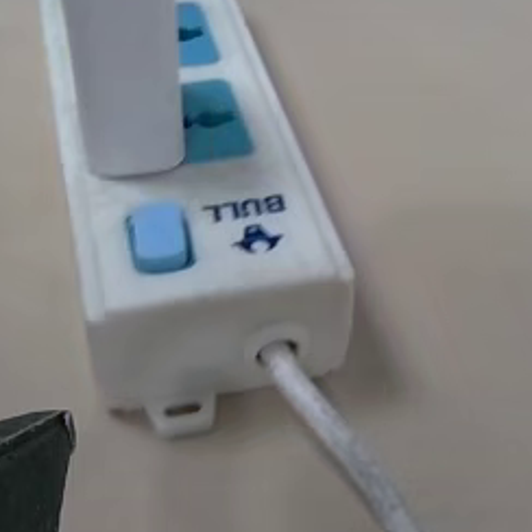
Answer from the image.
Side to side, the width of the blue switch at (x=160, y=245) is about 1.2 cm.
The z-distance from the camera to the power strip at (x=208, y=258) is 17.8 cm.
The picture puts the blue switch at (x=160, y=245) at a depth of 17.4 cm.
